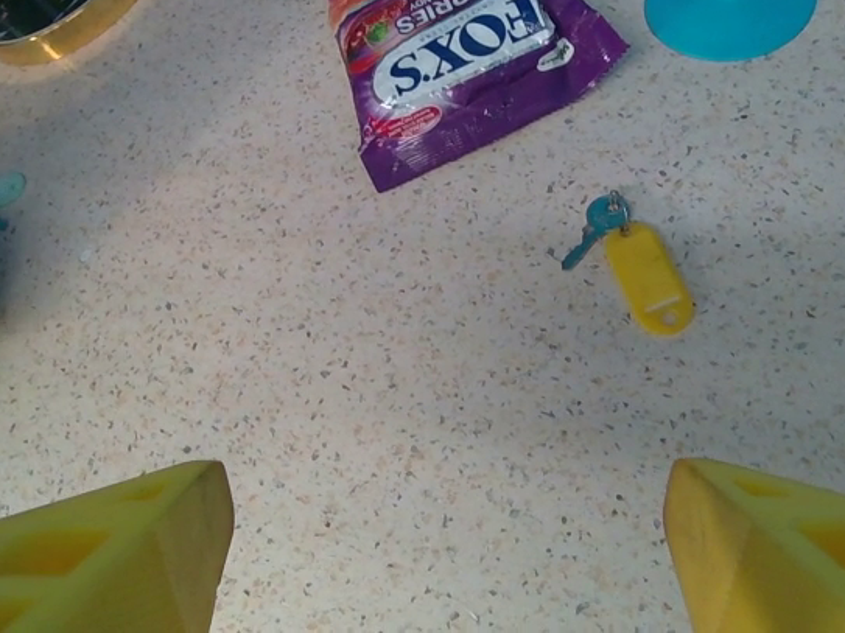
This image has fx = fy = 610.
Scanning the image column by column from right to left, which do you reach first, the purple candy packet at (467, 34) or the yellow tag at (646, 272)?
the yellow tag

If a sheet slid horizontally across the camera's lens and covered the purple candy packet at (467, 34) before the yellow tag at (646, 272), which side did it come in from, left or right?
left

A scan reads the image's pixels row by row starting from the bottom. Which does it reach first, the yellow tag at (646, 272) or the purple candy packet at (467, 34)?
the yellow tag

